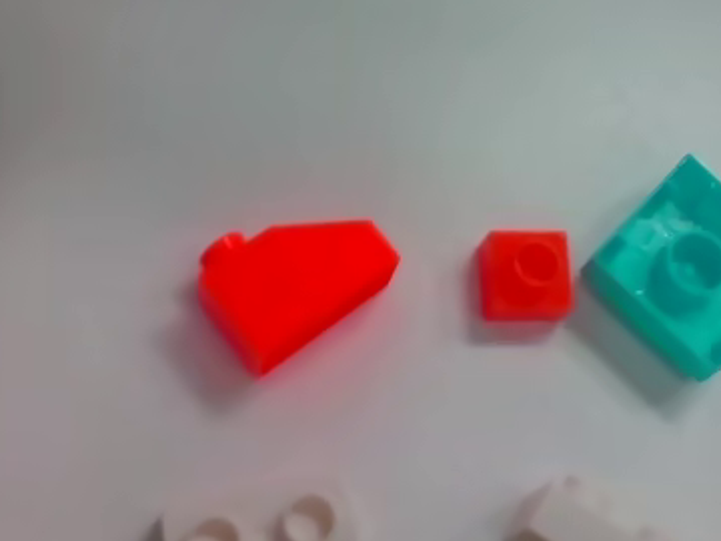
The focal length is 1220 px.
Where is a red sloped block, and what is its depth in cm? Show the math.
Pixel: (275, 289)
Edges: (216, 325), (361, 221)
Apparent size = sqrt((361 - 216)^2 + (325 - 221)^2) = 178 px
Real size: about 3.2 cm
Depth = focal length * real size / apparent size = 1220 * 3.2 / 178 = 21.9 cm
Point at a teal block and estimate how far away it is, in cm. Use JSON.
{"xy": [691, 269], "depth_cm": 24.2}
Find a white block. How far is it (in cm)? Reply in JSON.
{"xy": [261, 535], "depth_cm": 20.5}
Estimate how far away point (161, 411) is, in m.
0.219
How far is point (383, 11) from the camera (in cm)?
25.9
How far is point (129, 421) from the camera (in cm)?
21.7
